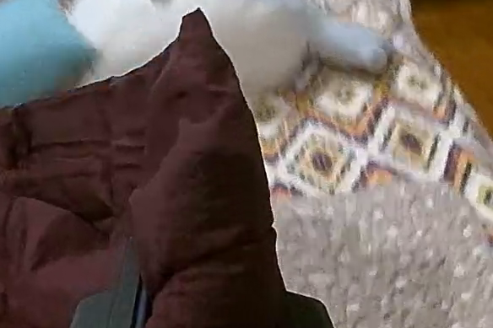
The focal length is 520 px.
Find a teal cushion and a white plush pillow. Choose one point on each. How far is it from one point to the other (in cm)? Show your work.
Teal cushion: pixel (13, 51), depth ≈ 69.0 cm
White plush pillow: pixel (129, 18), depth ≈ 71.8 cm
Offset across the image ≈ 16.9 cm
Depth offset = 71.8 - 69.0 = 2.8 cm
Straight-line distance = √(offset across the image² + depth offset²) = √(16.9² + 2.8²) = 17.1 cm
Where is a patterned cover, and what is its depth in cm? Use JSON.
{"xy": [345, 131], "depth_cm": 65.2}
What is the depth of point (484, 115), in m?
1.429
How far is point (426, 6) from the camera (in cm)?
208.4
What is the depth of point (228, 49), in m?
0.699
